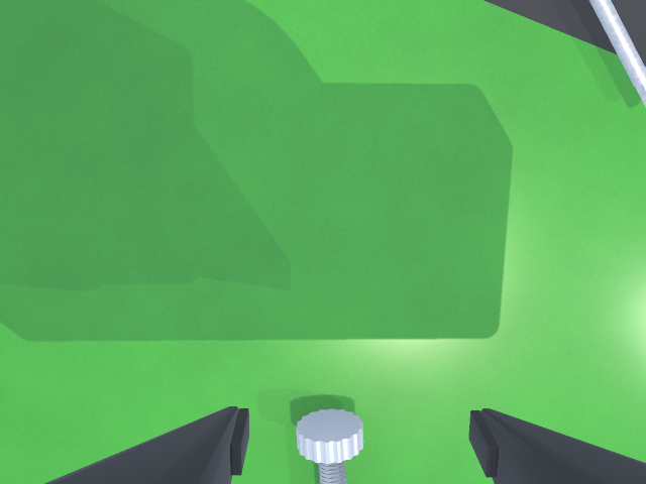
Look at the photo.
estimated depth of the bolt near (330,442)	16.8 centimeters
closer to camera (the spot at (523,456) vs the spot at (381,86))	the spot at (523,456)
camera depth of the spot at (360,395)	18.6 centimeters
the spot at (122,391) camera distance	18.3 centimeters
distance the bolt near (330,442) to the spot at (360,395)	2.2 centimeters
